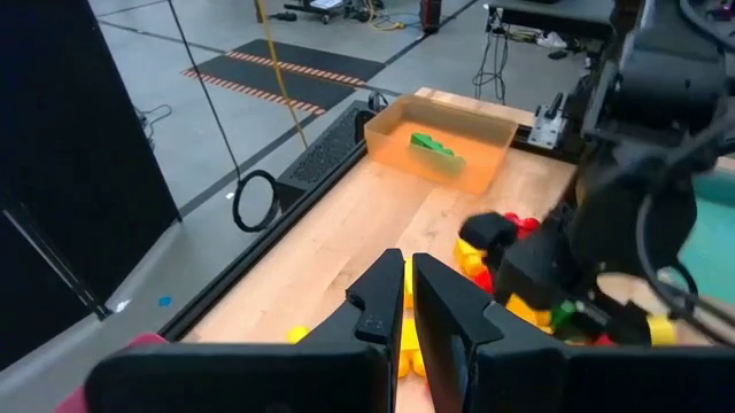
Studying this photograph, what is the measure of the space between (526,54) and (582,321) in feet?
12.463

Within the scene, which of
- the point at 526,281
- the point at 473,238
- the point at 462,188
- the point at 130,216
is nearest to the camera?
the point at 526,281

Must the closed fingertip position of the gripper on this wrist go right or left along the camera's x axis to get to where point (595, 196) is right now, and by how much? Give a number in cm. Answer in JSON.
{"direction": "right", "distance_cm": 12.9}

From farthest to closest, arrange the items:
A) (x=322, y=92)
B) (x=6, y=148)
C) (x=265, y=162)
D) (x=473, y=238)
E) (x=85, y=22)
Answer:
1. (x=322, y=92)
2. (x=265, y=162)
3. (x=85, y=22)
4. (x=6, y=148)
5. (x=473, y=238)

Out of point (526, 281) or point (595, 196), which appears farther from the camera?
point (526, 281)

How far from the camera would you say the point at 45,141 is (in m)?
1.134

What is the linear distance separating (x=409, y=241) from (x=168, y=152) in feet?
7.122

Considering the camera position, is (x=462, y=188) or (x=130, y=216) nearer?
(x=462, y=188)

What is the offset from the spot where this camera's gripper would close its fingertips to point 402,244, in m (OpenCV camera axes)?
(0.039, 0.035, 0.466)

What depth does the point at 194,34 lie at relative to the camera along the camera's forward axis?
384.9 centimetres

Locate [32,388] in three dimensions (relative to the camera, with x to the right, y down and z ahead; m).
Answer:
(-1.118, 0.590, 1.221)

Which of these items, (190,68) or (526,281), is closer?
(526,281)

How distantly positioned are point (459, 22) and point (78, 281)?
4.274 metres

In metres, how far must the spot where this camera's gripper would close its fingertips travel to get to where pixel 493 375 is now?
0.058

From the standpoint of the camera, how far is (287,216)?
595 millimetres

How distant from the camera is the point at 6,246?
1.096m

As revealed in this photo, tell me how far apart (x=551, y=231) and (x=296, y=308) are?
0.325 m

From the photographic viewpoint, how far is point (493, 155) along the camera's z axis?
0.746m

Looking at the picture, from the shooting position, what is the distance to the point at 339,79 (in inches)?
119.92

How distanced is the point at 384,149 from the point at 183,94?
2724mm

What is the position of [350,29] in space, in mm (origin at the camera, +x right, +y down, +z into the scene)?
(-215, -1964, 4017)

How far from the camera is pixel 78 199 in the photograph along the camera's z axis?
1.270m

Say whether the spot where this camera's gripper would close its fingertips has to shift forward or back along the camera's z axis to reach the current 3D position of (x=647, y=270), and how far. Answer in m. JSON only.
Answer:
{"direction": "forward", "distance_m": 0.099}

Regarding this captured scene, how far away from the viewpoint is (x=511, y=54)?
3511 millimetres

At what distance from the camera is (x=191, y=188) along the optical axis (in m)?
2.011

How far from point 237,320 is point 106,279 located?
4.257 ft

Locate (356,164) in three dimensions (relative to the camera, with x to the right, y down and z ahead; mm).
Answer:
(-27, -89, 728)
